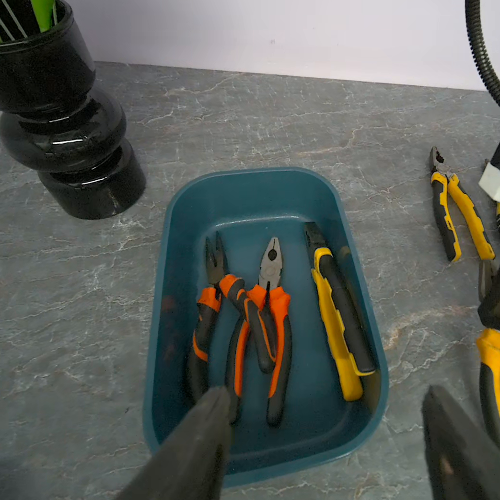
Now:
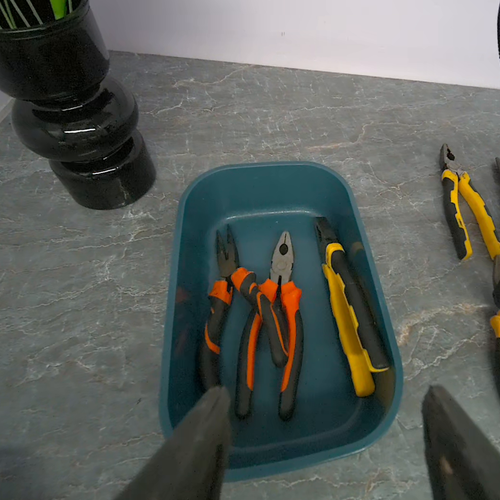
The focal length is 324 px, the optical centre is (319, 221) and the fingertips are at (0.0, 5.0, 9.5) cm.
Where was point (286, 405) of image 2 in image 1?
[274, 411]
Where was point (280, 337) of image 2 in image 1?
[267, 343]
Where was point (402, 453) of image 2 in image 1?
[392, 457]
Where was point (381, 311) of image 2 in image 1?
[367, 315]
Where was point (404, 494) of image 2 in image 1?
[393, 499]
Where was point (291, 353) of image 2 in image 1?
[279, 359]
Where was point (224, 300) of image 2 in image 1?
[212, 307]
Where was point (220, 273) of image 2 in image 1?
[209, 279]
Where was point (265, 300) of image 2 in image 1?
[253, 307]
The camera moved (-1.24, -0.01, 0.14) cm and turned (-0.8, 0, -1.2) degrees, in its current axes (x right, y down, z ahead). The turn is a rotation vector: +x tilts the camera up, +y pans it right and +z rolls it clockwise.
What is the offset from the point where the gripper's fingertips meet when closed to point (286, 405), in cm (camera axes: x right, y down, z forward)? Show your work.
In image 1: (274, 411)
Lens distortion: small
Corrected for the turn = (274, 411) rotated by (0.8, 0, 1.2) degrees = (270, 404)
Shift in x = 270 − 286 = -16 px
Pixels from centre = 270 − 319 = -49 px
Depth = (focal length × move right − pixels from centre × move ahead) / shift = (324 × (-1.24) − (-49) × 0.14) / (-16) = (-401.76 − (-6.86)) / (-16) = -394.9 / (-16) = 24.7 cm
Right of the camera ≈ -2.5 cm
Down from the camera ≈ 13.2 cm
From the fingertips = (right, down, depth) − fingertips = (-2.5, 13.2, 24.7) − (0.0, 5.0, 9.5) = (-2.5, 8.2, 15.2) cm
Between the fingers? no
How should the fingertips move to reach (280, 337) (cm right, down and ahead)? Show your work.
In image 1: (267, 343)
Lens distortion: small
Corrected for the turn = (267, 343) rotated by (0.8, 0, 1.2) degrees = (265, 337)
Shift in x = 265 − 280 = -15 px
Pixels from centre = 265 − 319 = -54 px
Depth = (focal length × move right − pixels from centre × move ahead) / shift = (324 × (-1.24) − (-54) × 0.14) / (-15) = (-401.76 − (-7.56)) / (-15) = -394.2 / (-15) = 26.3 cm
Right of the camera ≈ -3.2 cm
Down from the camera ≈ 8.8 cm
From the fingertips = (right, down, depth) − fingertips = (-3.2, 8.8, 26.3) − (0.0, 5.0, 9.5) = (-3.2, 3.8, 16.8) cm
Between the fingers? no
